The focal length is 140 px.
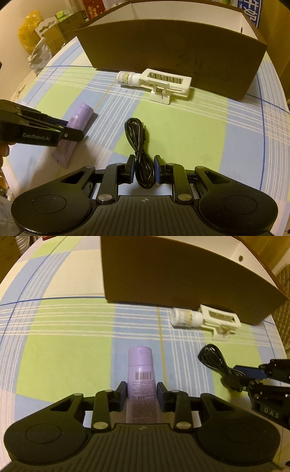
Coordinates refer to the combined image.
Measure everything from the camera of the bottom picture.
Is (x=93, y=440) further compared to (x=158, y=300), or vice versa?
(x=158, y=300)

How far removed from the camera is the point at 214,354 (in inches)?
7.49

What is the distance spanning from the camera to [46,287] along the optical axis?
210 millimetres

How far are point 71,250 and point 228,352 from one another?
43.6 cm

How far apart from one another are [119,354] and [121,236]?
14.8 centimetres

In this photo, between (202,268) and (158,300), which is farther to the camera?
(158,300)

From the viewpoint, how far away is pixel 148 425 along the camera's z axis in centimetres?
6.2

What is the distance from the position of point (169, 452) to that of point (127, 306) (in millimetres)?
212

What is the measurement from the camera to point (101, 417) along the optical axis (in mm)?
68

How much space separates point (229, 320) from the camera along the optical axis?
221mm

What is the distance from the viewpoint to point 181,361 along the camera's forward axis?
198mm

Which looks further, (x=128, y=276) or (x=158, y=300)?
(x=158, y=300)

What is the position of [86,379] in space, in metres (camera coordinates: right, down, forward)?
(-0.074, 0.033, 0.168)

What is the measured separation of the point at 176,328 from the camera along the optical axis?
21.8 centimetres

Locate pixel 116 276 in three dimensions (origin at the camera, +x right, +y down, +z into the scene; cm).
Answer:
(-3.8, -10.3, 16.6)

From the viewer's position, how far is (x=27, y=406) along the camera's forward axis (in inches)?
5.33

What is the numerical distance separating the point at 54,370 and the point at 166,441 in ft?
0.569
